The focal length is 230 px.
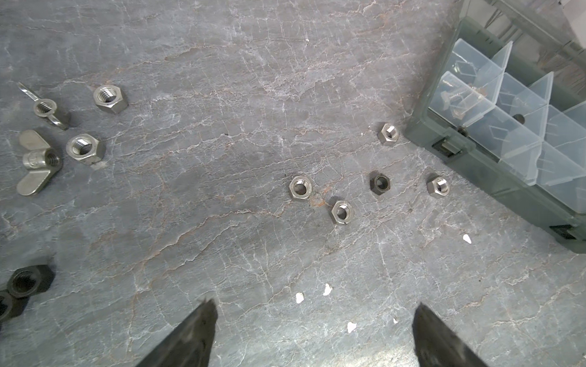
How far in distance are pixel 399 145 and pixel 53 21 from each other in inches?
16.37

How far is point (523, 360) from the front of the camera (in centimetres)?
23.7

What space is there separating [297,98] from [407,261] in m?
0.226

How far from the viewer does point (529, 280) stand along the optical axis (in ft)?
0.867

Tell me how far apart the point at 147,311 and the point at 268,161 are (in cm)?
16.9

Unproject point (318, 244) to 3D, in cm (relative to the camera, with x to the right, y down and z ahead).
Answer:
(2.9, 6.2, 24.5)

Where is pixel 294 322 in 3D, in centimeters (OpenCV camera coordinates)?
(0.3, 12.6, 22.2)

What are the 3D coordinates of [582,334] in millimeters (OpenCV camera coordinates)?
(364, 178, 253)

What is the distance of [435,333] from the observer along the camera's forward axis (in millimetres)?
73

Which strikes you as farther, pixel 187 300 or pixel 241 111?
pixel 241 111

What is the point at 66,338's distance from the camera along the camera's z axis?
0.202 m

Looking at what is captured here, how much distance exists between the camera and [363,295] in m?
0.236

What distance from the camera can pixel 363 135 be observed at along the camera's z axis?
289mm

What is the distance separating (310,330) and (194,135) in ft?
0.734

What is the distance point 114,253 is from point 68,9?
10.35 inches

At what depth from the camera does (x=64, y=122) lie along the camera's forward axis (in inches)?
9.17

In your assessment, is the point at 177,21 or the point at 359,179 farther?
the point at 177,21

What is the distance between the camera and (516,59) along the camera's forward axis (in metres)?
0.307

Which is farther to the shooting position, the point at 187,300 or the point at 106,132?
the point at 106,132

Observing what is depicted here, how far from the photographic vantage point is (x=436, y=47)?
35.2 centimetres

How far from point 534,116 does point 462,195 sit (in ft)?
0.474
